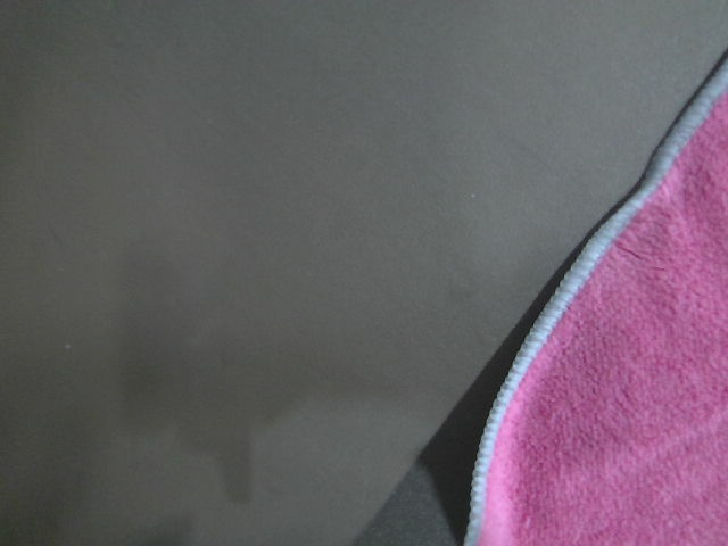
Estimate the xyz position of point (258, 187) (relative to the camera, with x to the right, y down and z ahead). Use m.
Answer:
(-0.035, -0.029, 0.177)

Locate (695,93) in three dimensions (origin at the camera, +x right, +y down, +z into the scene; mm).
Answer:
(106, -58, 168)

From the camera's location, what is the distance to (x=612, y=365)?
0.543ft

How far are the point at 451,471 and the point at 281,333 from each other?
0.071 meters

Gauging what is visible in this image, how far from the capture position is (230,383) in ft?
0.579

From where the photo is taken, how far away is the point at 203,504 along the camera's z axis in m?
0.177

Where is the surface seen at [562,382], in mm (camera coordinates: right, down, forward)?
(62, 34, 166)

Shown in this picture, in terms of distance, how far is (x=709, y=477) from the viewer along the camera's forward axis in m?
0.163

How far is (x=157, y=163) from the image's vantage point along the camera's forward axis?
179 millimetres

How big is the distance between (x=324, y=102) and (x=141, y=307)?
9.2cm

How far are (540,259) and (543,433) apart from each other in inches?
2.17

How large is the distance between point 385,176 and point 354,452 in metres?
0.091

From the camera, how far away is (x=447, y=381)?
172mm

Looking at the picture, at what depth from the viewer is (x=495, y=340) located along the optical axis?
0.562 ft

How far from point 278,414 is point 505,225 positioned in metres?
0.097

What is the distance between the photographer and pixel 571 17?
171mm

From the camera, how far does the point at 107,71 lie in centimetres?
18.0

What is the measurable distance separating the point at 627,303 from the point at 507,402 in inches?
1.92
